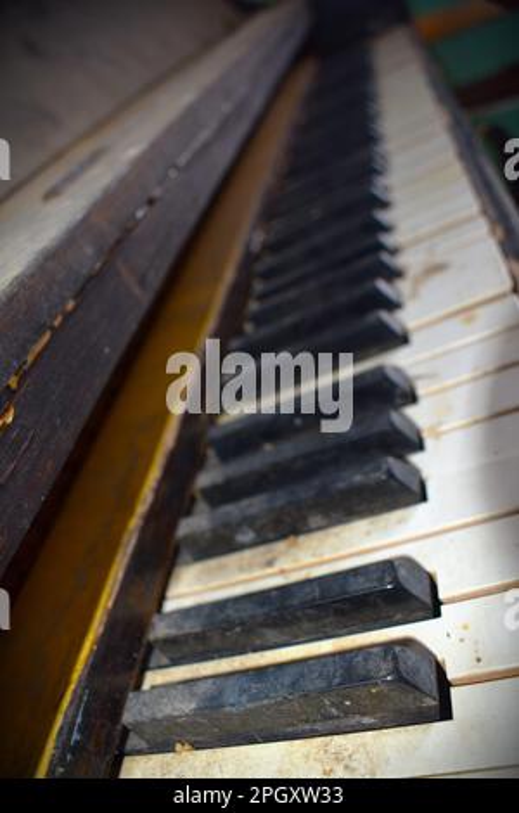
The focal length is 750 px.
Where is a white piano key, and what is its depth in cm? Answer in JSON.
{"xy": [454, 282], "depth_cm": 32.5}
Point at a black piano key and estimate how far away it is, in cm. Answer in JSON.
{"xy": [291, 701], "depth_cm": 21.9}
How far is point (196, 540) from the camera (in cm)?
28.4
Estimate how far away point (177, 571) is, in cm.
29.1
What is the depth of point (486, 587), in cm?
22.2
